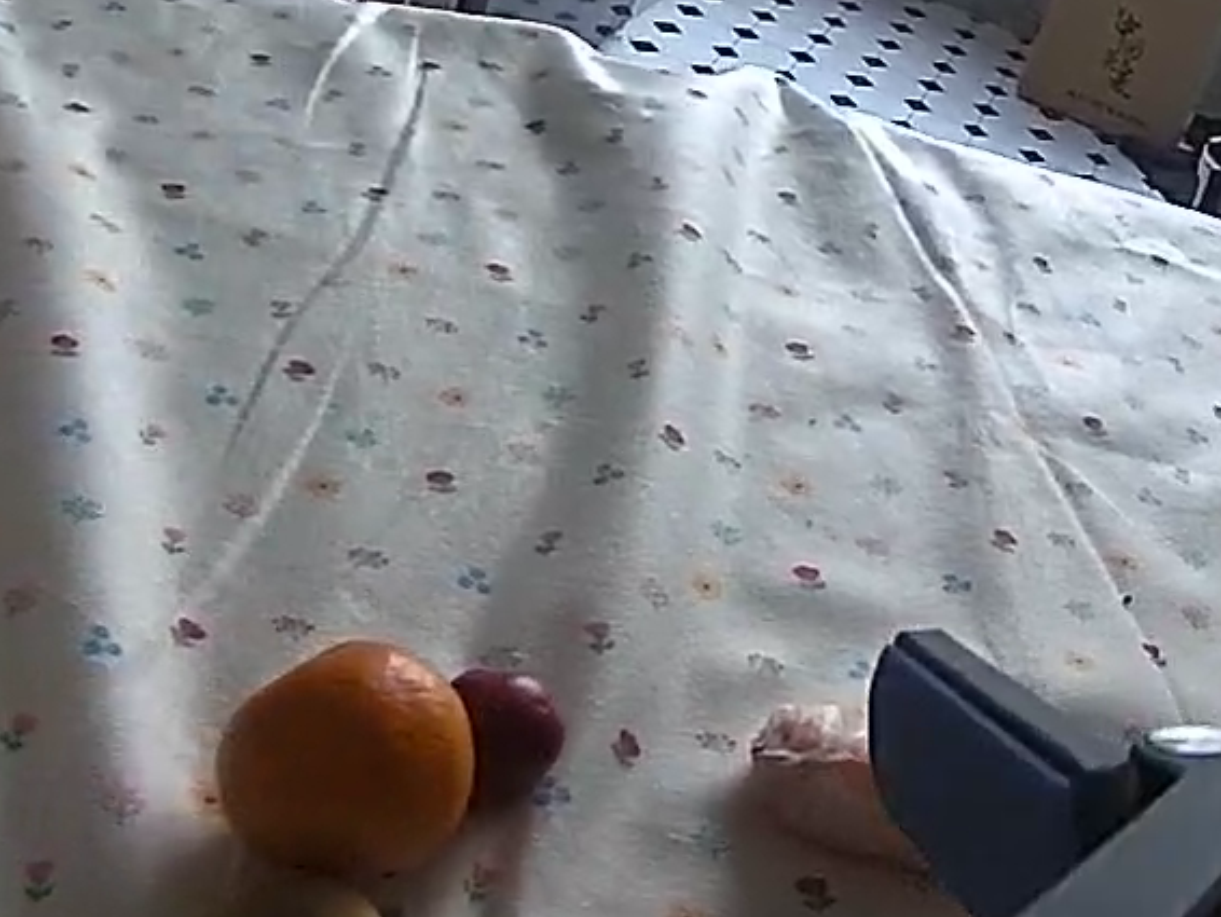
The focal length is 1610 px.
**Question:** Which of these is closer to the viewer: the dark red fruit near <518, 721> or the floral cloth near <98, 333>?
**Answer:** dark red fruit

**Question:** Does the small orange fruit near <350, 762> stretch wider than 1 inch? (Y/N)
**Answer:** Y

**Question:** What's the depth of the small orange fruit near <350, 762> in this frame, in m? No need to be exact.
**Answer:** 0.24

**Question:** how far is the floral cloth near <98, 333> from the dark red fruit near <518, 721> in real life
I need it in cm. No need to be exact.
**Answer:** 14

